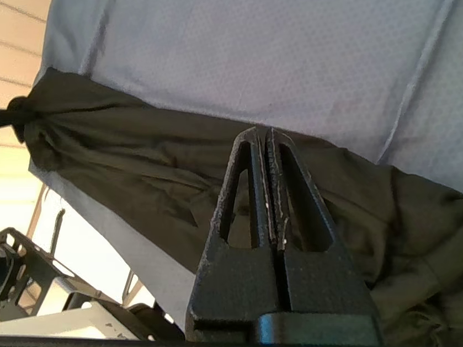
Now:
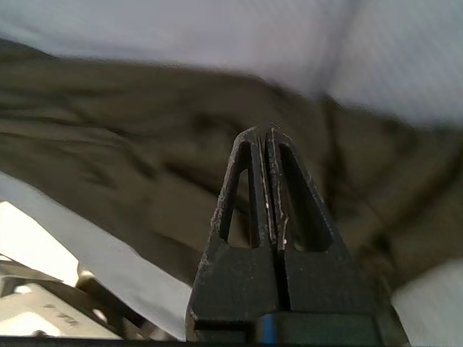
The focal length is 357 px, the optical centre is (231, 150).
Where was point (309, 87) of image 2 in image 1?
[378, 161]
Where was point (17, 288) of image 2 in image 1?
[82, 304]
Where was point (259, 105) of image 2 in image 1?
[332, 168]
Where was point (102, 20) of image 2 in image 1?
[199, 82]
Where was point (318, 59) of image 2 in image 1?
[387, 135]
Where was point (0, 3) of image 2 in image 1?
[116, 59]
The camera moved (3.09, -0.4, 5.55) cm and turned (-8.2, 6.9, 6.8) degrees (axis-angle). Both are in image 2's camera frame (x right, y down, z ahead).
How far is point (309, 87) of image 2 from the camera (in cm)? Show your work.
Match in image 1: (378, 161)
Lens distortion: small
Corrected for the turn = (378, 161) rotated by (8.2, -6.9, -6.8) degrees = (328, 96)
Parallax in x = 328 - 309 = 19 px
Pixels from centre = 328 - 231 = 97 px
Depth = (focal length · move right - pixels from centre · move ahead) / parallax = (357 · 3.09 - 97 · 5.55) / 19 = (1103.13 - 538.35) / 19 = 564.78 / 19 = 29.7 cm
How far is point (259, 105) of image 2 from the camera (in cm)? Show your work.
Match in image 1: (332, 168)
Lens distortion: small
Corrected for the turn = (332, 168) rotated by (8.2, -6.9, -6.8) degrees = (286, 108)
Parallax in x = 286 - 259 = 27 px
Pixels from centre = 286 - 231 = 55 px
Depth = (focal length · move right - pixels from centre · move ahead) / parallax = (357 · 3.09 - 55 · 5.55) / 27 = (1103.13 - 305.25) / 27 = 797.88 / 27 = 29.6 cm
